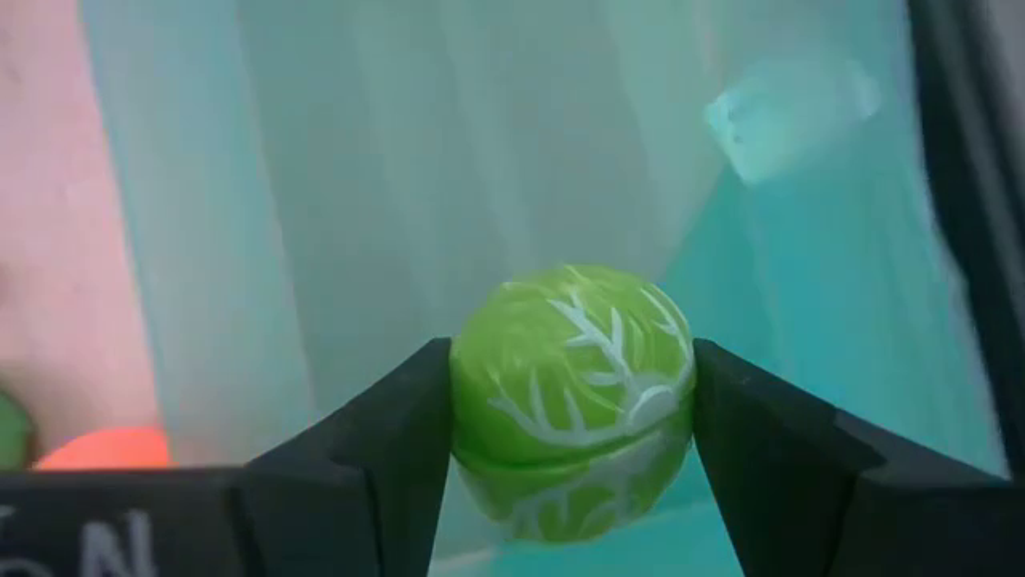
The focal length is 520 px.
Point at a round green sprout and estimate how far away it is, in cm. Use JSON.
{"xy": [574, 375], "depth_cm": 8.3}
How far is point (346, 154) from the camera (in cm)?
18.9
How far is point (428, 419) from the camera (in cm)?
8.1
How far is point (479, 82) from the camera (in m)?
0.191
